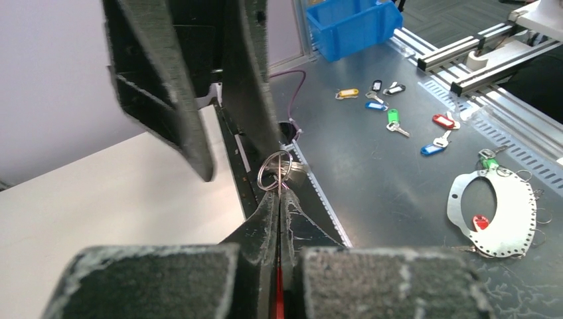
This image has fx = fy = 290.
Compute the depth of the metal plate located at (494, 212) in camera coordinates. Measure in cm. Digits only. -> 45.7
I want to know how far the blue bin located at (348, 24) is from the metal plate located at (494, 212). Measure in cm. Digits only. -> 56.1
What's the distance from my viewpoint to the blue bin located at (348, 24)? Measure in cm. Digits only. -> 75.3
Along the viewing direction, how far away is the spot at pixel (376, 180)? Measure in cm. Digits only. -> 54.8
